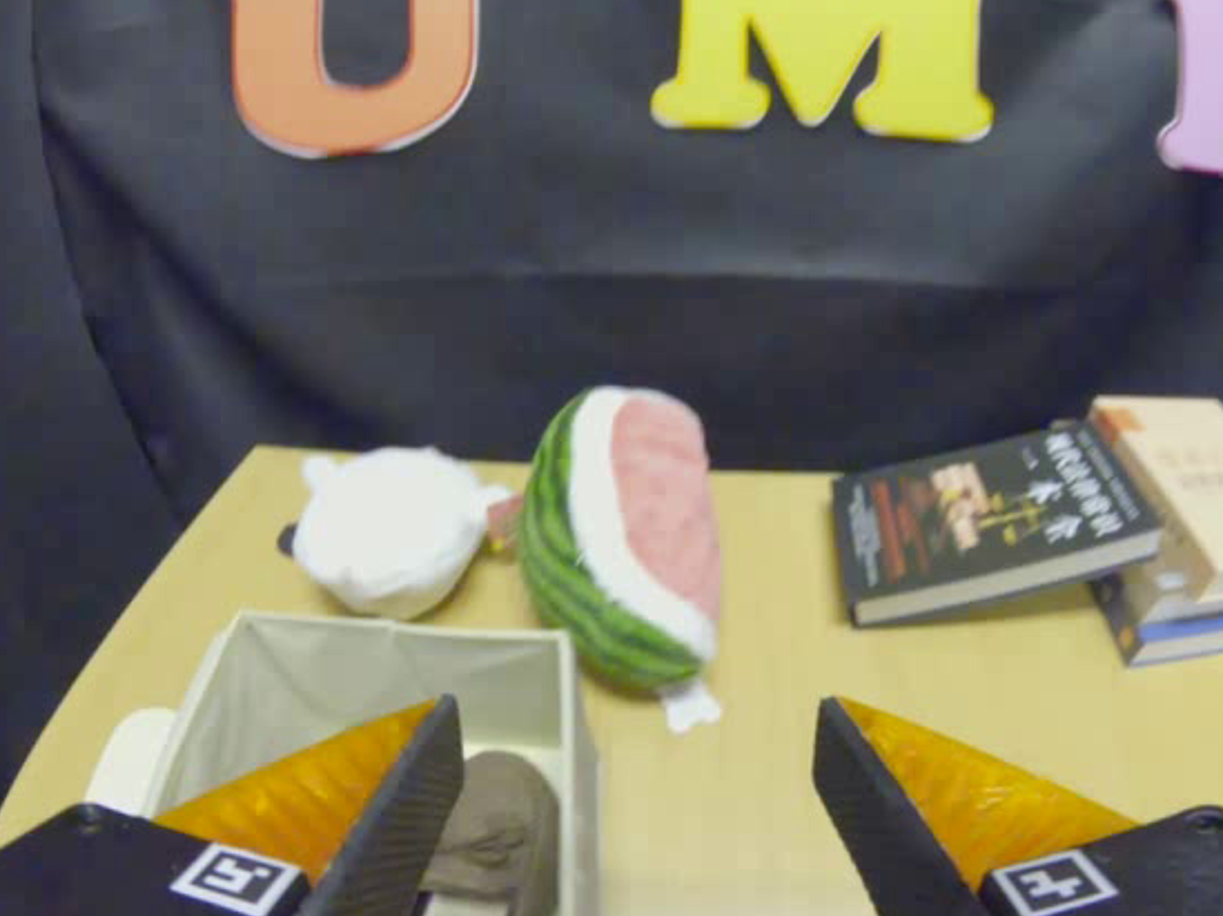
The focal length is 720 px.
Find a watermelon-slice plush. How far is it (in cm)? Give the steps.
Location: (613, 502)
Endpoints: (522, 559), (718, 559)
Size in the image = 718 − 522 = 196 px
Real size ≈ 13.6 cm
Distance from the camera = focal length × real size / size in the image = 720 × 13.6 / 196 = 50.0 cm
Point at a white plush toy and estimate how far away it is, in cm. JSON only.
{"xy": [395, 518], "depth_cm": 51.0}
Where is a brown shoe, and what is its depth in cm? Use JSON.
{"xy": [464, 897], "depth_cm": 29.8}
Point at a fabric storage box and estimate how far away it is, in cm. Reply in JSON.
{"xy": [306, 674], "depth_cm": 35.9}
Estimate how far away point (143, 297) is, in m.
0.75
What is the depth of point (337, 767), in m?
0.11
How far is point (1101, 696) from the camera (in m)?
0.44
